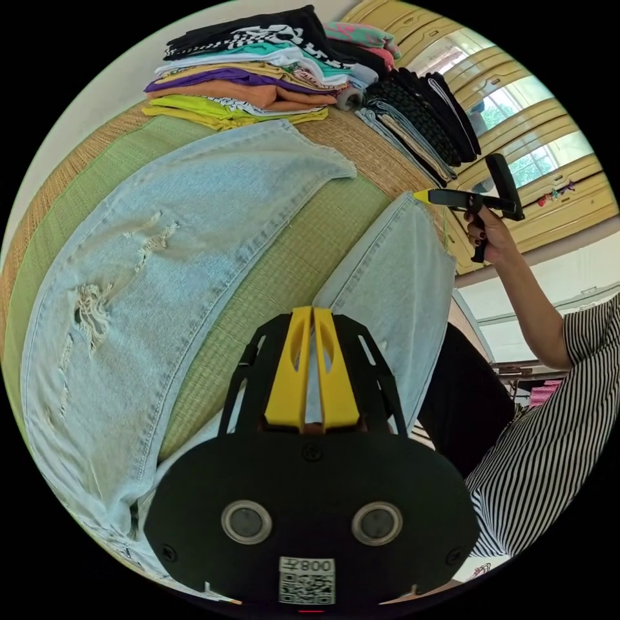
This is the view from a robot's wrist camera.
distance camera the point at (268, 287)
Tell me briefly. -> About 0.210 m.
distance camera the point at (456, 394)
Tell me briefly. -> About 0.256 m.
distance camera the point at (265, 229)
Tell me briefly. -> About 0.216 m.
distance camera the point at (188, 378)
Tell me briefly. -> About 0.162 m.
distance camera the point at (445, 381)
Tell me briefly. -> About 0.278 m.
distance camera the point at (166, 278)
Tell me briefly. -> About 0.159 m.
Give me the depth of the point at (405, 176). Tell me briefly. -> About 0.411 m from the camera.
